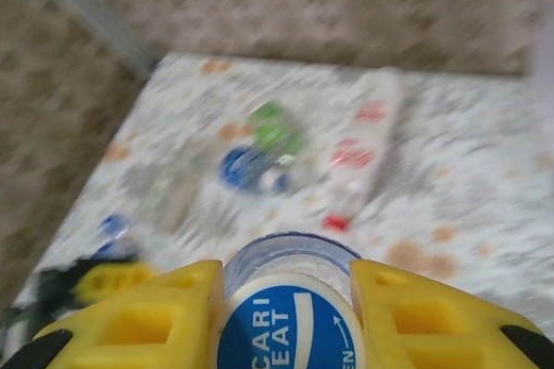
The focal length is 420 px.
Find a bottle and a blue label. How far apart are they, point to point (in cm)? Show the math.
Bottle: at (119, 246), depth ~ 65.2 cm
Blue label: at (287, 334), depth ~ 7.4 cm
Offset in the image plane ~ 29.7 cm
Depth offset = 65.2 - 7.4 = 57.8 cm
Distance = sqrt(offset in the image plane**2 + depth offset**2) = sqrt(29.7**2 + 57.8**2) = 65.0 cm
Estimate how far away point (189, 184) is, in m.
0.69
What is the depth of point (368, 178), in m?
0.53
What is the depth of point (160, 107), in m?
0.85
